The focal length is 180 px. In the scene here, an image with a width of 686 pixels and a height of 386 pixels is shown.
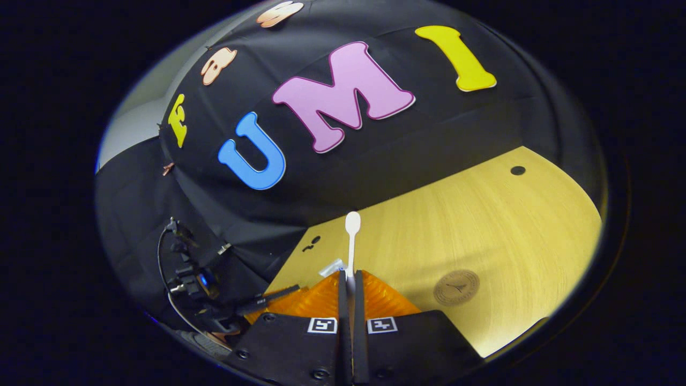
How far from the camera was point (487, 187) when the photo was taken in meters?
0.363

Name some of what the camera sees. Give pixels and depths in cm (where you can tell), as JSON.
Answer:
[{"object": "white toothbrush", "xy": [352, 236]}, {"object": "coaster", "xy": [456, 287], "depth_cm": 22.5}]

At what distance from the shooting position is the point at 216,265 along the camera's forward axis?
29.43 inches

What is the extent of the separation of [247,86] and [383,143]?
1.764ft

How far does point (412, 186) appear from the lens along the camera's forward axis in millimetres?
597

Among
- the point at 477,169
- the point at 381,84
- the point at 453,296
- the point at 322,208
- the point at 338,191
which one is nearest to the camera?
the point at 453,296

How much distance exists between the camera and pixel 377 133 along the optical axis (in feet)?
1.592

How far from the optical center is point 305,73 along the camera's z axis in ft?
1.237

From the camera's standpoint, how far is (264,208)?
775 millimetres

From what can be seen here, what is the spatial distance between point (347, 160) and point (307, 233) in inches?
19.31

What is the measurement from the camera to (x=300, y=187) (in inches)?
26.54

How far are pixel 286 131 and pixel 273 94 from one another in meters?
0.161

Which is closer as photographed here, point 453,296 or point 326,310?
point 326,310

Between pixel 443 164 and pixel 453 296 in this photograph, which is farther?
pixel 443 164

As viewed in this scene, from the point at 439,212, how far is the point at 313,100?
52.9 centimetres

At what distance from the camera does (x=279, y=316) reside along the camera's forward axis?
61 mm

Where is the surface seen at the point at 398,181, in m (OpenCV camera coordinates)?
(0.196, -0.068, 0.590)

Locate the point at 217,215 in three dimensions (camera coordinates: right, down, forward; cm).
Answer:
(-76.6, 12.0, 83.7)
